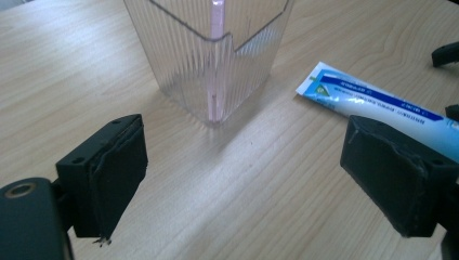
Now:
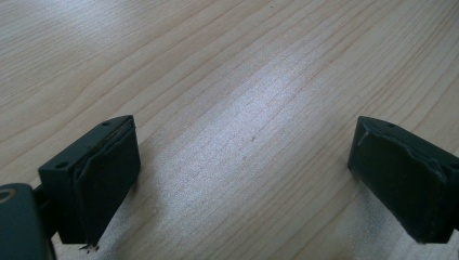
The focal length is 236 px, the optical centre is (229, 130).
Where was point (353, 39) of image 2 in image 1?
[327, 216]
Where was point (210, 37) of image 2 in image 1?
[230, 217]
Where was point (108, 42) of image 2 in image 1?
[160, 224]
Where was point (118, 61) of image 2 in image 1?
[168, 241]
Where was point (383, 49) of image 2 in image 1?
[348, 224]
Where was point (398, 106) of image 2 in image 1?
out of view
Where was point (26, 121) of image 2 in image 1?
out of view
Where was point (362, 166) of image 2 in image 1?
on the gripper
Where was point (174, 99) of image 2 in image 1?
out of view
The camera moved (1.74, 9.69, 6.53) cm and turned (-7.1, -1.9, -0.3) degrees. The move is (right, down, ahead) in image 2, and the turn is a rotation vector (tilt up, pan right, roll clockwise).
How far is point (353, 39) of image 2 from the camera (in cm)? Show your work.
In image 1: (327, 216)
Lens distortion: small
Corrected for the turn = (327, 216) rotated by (7.1, 1.9, 0.3) degrees = (332, 186)
Parallax in y = 186 - 39 = 147 px
Pixels from centre = 186 - 130 = 56 px
Depth = (focal length · move down - pixels from centre · move ahead) / parallax = (236 · 9.69 - 56 · 6.53) / 147 = (2286.84 - 365.68) / 147 = 1921.16 / 147 = 13.1 cm
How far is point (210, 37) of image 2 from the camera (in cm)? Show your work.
In image 1: (230, 217)
Lens distortion: small
Corrected for the turn = (230, 217) rotated by (7.1, 1.9, 0.3) degrees = (237, 185)
Parallax in y = 185 - 37 = 148 px
Pixels from centre = 185 - 130 = 55 px
Depth = (focal length · move down - pixels from centre · move ahead) / parallax = (236 · 9.69 - 55 · 6.53) / 148 = (2286.84 - 359.15) / 148 = 1927.69 / 148 = 13.0 cm
